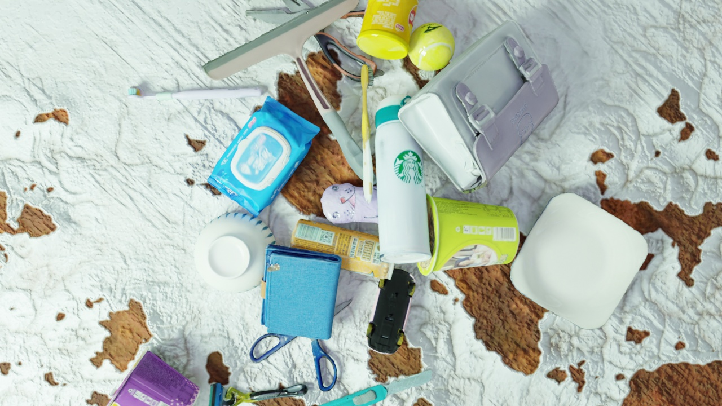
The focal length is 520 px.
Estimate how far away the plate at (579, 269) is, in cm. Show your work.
Opposite edges: (608, 212), (548, 310)
Actual size across the line of sight ~ 16.6 cm
Size in pixels = sqrt((608 - 548)**2 + (310 - 212)**2) = 115 px
Depth = focal length * actual size / size in pixels = 520 * 16.6 / 115 = 75.1 cm
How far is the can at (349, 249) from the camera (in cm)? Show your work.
Opposite edges: (291, 237), (394, 266)
Actual size across the line of sight ~ 15.0 cm
Size in pixels = sqrt((394 - 291)**2 + (266 - 237)**2) = 107 px
Depth = focal length * actual size / size in pixels = 520 * 15.0 / 107 = 72.9 cm
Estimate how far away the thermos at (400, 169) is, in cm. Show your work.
Opposite edges: (392, 96), (406, 264)
Actual size across the line of sight ~ 22.5 cm
Size in pixels = sqrt((406 - 392)**2 + (264 - 96)**2) = 169 px
Depth = focal length * actual size / size in pixels = 520 * 22.5 / 169 = 69.2 cm
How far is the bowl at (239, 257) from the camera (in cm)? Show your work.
Opposite edges: (195, 242), (274, 242)
Actual size across the line of sight ~ 11.0 cm
Size in pixels = 274 - 195 = 79 px
Depth = focal length * actual size / size in pixels = 520 * 11.0 / 79 = 72.4 cm
